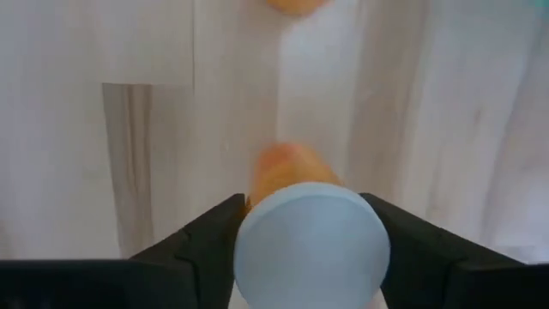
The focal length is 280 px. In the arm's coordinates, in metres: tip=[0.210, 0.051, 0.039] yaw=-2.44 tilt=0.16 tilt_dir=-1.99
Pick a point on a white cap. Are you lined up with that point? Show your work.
White cap: at (311, 248)
Going straight down, the gripper lands at: (301, 203)
Gap right in the image ~ -0.003 m
Gap up in the image ~ -0.003 m
Image right, in the arm's axes = (cos(yaw), sin(yaw)) = (cos(-2.44), sin(-2.44)) = (-0.764, -0.645)
Image up, in the arm's axes = (-sin(yaw), cos(yaw)) = (0.645, -0.764)
Move = gap right * image right + gap up * image up = -0.003 * (-0.764, -0.645) + (-0.003) * (0.645, -0.764) = (0.000, 0.004) m
New position = tip + move = (0.210, 0.051) + (0.000, 0.004) = (0.210, 0.055) m
Distance to move = sqrt(0.000**2 + 0.004**2) = 0.004 m
Lined up (within 0.02 m)? 0.004 < 0.02, so yes
